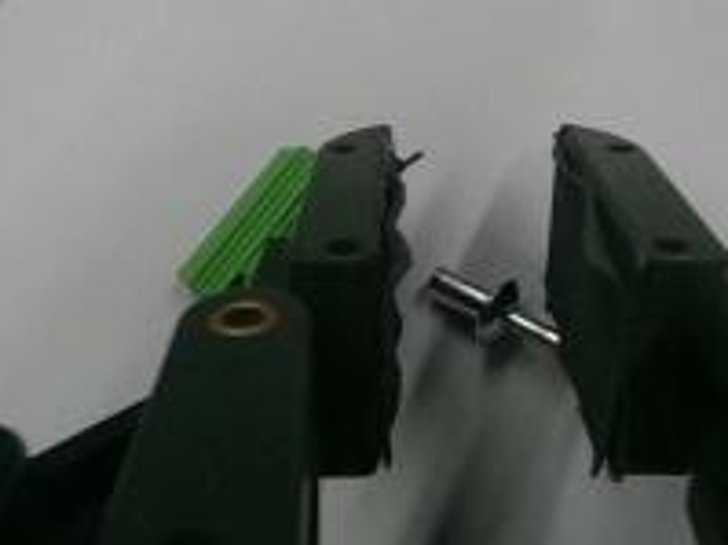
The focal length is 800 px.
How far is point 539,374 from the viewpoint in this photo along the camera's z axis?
10.4 centimetres

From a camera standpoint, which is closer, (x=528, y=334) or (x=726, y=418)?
(x=726, y=418)

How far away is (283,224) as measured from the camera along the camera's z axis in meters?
0.110

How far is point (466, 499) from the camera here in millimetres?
99

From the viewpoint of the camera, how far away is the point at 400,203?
0.097 metres

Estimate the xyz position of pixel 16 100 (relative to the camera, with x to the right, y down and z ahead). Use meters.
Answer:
(-0.053, -0.027, 0.125)

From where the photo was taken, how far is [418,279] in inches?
4.32

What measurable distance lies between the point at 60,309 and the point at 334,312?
0.056 metres

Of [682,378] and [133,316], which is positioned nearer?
[682,378]

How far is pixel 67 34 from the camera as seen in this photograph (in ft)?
0.425

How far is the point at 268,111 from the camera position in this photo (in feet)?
0.398

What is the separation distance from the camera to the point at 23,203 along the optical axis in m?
0.118

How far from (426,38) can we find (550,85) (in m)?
0.021

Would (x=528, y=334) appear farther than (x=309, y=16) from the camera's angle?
No

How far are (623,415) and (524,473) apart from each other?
2.7 centimetres

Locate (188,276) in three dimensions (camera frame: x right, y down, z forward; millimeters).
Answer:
(-23, 0, 107)

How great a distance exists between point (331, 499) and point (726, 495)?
0.162 ft

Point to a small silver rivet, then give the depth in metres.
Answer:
[492,309], 0.102 metres
